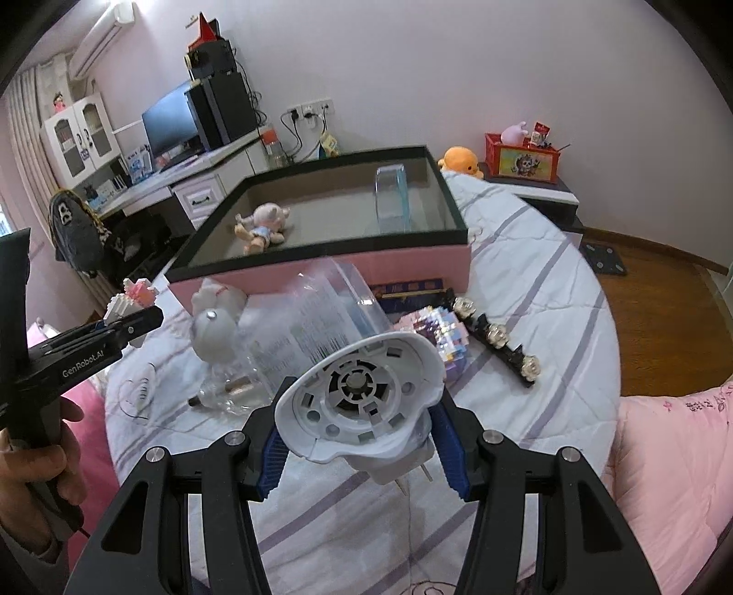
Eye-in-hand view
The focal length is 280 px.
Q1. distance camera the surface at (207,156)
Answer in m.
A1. 0.978 m from the camera.

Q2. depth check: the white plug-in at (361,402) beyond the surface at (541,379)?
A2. No

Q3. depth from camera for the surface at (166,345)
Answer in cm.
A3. Somewhere near 24.0 cm.

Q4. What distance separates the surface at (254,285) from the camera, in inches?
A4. Roughly 9.3 in.

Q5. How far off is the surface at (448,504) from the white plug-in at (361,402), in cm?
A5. Approximately 8.9 cm.

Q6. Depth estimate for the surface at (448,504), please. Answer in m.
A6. Around 0.120 m.

